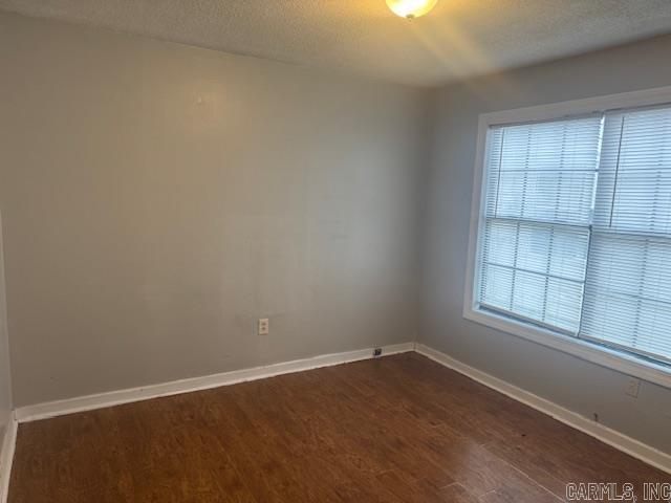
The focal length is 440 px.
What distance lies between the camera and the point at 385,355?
387 centimetres

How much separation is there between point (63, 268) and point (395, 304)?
2.54 m

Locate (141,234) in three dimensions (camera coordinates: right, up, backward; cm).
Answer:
(-123, 11, -279)

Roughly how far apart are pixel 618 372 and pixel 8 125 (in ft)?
12.2

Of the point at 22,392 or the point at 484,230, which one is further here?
the point at 484,230

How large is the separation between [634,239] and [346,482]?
6.78ft

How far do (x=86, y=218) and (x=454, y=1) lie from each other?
2322 millimetres

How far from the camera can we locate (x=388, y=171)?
369 centimetres

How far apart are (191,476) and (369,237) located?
2.19 m

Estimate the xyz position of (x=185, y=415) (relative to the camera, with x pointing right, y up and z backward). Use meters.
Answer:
(-0.93, -1.02, -2.73)

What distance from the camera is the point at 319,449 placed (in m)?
2.45

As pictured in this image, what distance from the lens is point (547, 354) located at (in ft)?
9.67

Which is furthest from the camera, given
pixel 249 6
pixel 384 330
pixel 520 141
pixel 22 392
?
pixel 384 330

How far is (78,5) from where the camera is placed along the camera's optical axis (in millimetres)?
2215

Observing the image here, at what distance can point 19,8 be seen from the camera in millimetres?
2285

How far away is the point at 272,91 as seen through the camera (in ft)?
10.1

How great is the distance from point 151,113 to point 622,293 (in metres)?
3.03

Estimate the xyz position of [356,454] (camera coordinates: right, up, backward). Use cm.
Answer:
(12, -111, -241)

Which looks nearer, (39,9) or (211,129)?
(39,9)

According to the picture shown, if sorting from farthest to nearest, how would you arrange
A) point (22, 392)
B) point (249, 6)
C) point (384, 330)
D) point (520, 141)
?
point (384, 330) → point (520, 141) → point (22, 392) → point (249, 6)

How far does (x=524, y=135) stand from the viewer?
3059 mm

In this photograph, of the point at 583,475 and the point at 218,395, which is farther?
the point at 218,395

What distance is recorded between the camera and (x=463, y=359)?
3.58 metres
